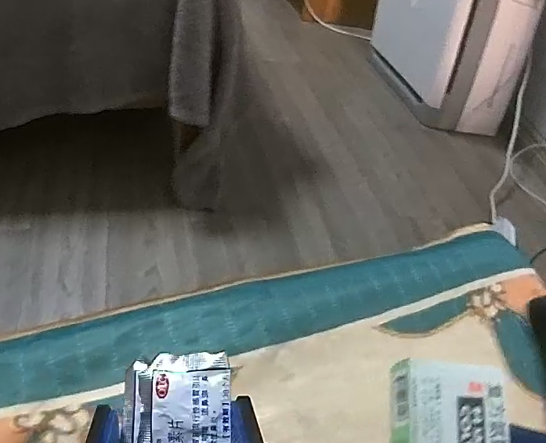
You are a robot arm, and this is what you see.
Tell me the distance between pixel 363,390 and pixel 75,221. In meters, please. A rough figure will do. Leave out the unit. 0.54
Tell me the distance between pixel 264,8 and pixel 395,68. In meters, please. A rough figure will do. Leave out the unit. 0.62
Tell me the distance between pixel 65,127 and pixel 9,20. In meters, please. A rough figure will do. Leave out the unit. 0.35
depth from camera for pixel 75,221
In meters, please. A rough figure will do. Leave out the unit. 0.69
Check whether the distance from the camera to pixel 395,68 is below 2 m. Yes
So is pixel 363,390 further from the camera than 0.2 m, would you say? Yes
